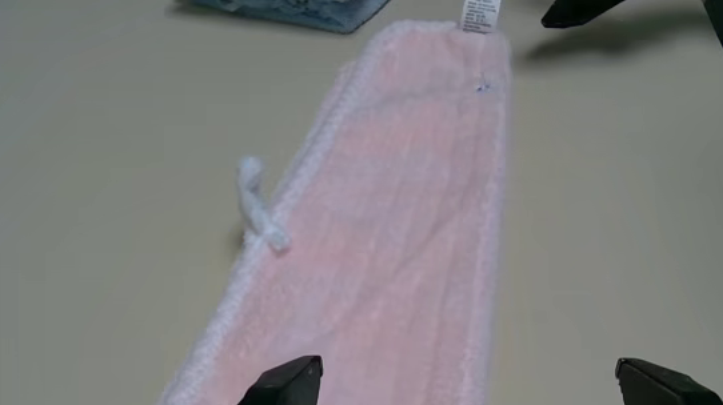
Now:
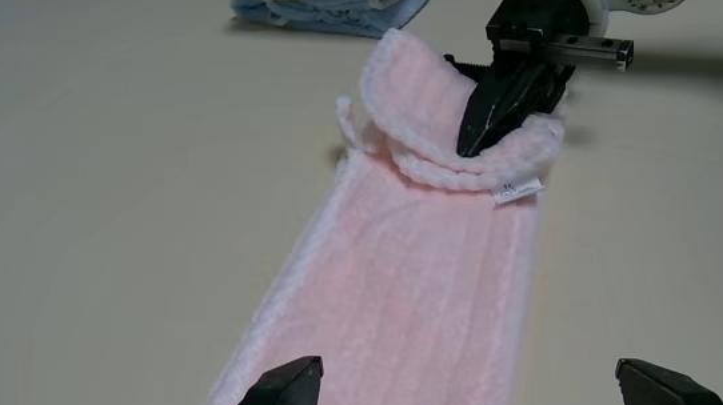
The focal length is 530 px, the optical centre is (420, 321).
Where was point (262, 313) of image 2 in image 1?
[216, 345]
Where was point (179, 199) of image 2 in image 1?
[115, 204]
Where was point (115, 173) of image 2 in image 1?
[36, 171]
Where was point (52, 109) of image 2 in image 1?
out of view
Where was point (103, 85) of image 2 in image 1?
[21, 66]
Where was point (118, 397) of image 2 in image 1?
out of view
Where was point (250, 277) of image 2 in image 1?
[200, 301]
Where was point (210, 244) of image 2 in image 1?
[152, 260]
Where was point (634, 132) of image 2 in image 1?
[613, 149]
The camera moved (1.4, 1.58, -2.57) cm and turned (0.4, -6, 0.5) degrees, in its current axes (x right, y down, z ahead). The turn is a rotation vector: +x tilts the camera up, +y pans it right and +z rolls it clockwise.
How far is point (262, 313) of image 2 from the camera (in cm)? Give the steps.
Same point in image 1: (216, 345)
Lens distortion: small
Corrected for the turn = (216, 345) rotated by (-0.4, 6, -0.5) degrees = (278, 349)
Disparity in y = 349 - 313 = 36 px
Pixels from centre = 349 - 321 = 28 px
Depth = (focal length * move down - pixels from centre * move ahead) / disparity = (530 * 1.58 - 28 * (-2.57)) / 36 = (837.4 - (-71.96)) / 36 = 909.36 / 36 = 25.3 cm
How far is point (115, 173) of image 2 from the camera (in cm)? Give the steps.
Same point in image 1: (36, 171)
Lens distortion: small
Corrected for the turn = (36, 171) rotated by (-0.4, 6, -0.5) degrees = (114, 188)
Disparity in y = 188 - 173 = 15 px
Pixels from centre = 188 - 321 = -133 px
Depth = (focal length * move down - pixels from centre * move ahead) / disparity = (530 * 1.58 - (-133) * (-2.57)) / 15 = (837.4 - 341.81) / 15 = 495.59 / 15 = 33.0 cm
